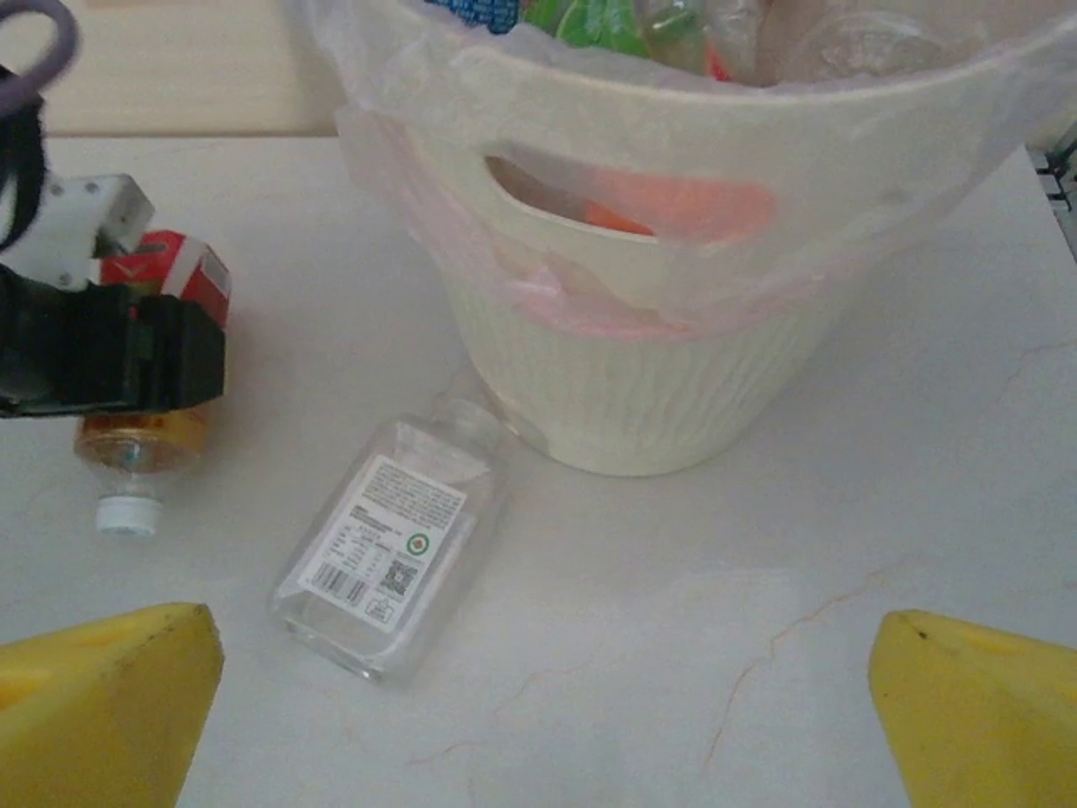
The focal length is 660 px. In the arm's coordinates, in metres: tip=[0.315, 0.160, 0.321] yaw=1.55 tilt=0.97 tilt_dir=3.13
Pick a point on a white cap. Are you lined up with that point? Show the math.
White cap: at (122, 514)
Going straight down, the gripper lands at: (546, 731)
Offset right in the picture ≈ -0.235 m
Offset up in the picture ≈ 0.102 m
Picture right, in the arm's axes = (cos(yaw), sin(yaw)) = (cos(1.55), sin(1.55)) = (0.021, 1.000)
Picture up, in the arm's axes = (-sin(yaw), cos(yaw)) = (-1.000, 0.021)
Move = offset right × picture right + offset up × picture up = -0.235 × (0.021, 1.000) + 0.102 × (-1.000, 0.021) = (-0.107, -0.233) m
Goal = tip + move = (0.315, 0.160) + (-0.107, -0.233) = (0.208, -0.073) m
Distance to move = √((-0.107)² + (-0.233)²) = 0.256 m
Lined up (within 0.02 m)? 0.256 ≥ 0.02, so no
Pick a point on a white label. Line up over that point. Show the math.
White label: at (367, 568)
Going straight down, the gripper lands at: (546, 731)
Offset right in the picture ≈ -0.097 m
Offset up in the picture ≈ 0.076 m
Picture right, in the arm's axes = (cos(yaw), sin(yaw)) = (cos(1.55), sin(1.55)) = (0.021, 1.000)
Picture up, in the arm's axes = (-sin(yaw), cos(yaw)) = (-1.000, 0.021)
Move = offset right × picture right + offset up × picture up = -0.097 × (0.021, 1.000) + 0.076 × (-1.000, 0.021) = (-0.078, -0.095) m
Goal = tip + move = (0.315, 0.160) + (-0.078, -0.095) = (0.237, 0.065) m
Distance to move = √((-0.078)² + (-0.095)²) = 0.123 m
Lined up before moving (within 0.02 m)? 0.123 ≥ 0.02, so no
